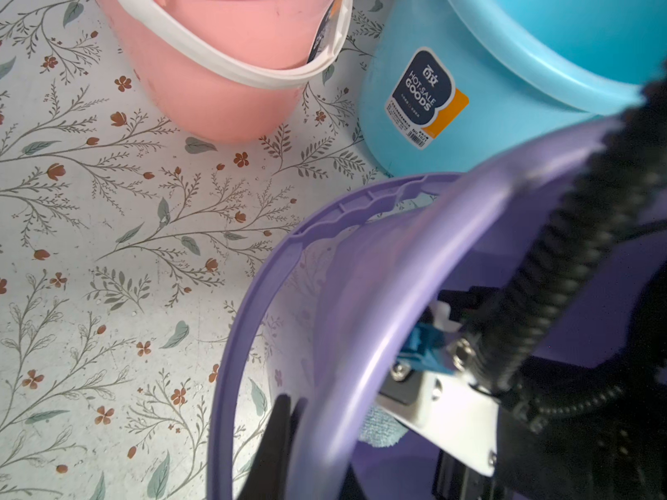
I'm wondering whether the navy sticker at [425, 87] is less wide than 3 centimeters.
no

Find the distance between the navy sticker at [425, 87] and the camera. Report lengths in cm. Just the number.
20.9

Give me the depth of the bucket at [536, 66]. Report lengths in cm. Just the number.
15.0

